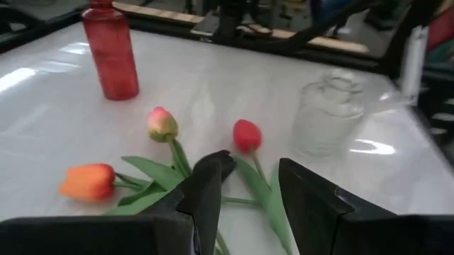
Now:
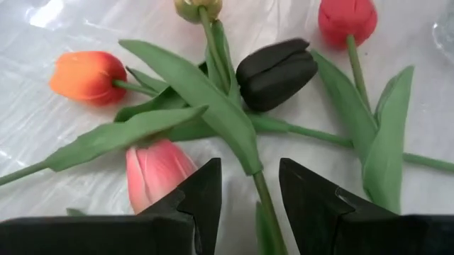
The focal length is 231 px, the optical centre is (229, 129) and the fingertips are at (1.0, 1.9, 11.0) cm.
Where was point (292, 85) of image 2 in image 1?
[224, 174]
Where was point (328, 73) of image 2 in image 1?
[242, 166]
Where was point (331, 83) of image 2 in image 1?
[245, 171]
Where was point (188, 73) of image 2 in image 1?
[166, 172]
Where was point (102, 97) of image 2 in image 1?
[101, 193]
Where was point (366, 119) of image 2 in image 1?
[265, 189]
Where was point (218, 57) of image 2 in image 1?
[180, 162]
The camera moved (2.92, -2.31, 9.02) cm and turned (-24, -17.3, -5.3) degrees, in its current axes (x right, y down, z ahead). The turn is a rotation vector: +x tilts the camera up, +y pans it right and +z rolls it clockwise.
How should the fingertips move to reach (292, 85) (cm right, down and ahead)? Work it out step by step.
Match in image 1: (224, 174)
Lens distortion: small
Without the rotation = (224, 174) rotated by (24, 17.3, 5.3) degrees = (297, 78)
Parallax in y = 78 - 85 = -7 px, too small to triangulate
Depth ~ 12.4 cm
Right of the camera = (x - centre x) * depth / focal length = (292 - 229) * 12.4 / 231 = 3.4 cm
Down from the camera = (y - centre y) * depth / focal length = (85 - 129) * 12.4 / 231 = -2.4 cm
From the fingertips = (right, down, depth) - fingertips = (3.4, -2.4, 12.4) - (1.0, 1.9, 11.0) = (2.4, -4.3, 1.4) cm
Would the fingertips close on that exact spot? no
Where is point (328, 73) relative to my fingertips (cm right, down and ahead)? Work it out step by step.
Match in image 1: (242, 166)
Lens distortion: small, but the point shifts too little to triangulate reliably
Depth ~ 14.0 cm
Right of the camera = (x - centre x) * depth / focal length = (328 - 229) * 14.0 / 231 = 6.0 cm
Down from the camera = (y - centre y) * depth / focal length = (73 - 129) * 14.0 / 231 = -3.4 cm
From the fingertips = (right, down, depth) - fingertips = (6.0, -3.4, 14.0) - (1.0, 1.9, 11.0) = (5.0, -5.3, 3.0) cm
Would the fingertips close on that exact spot? no
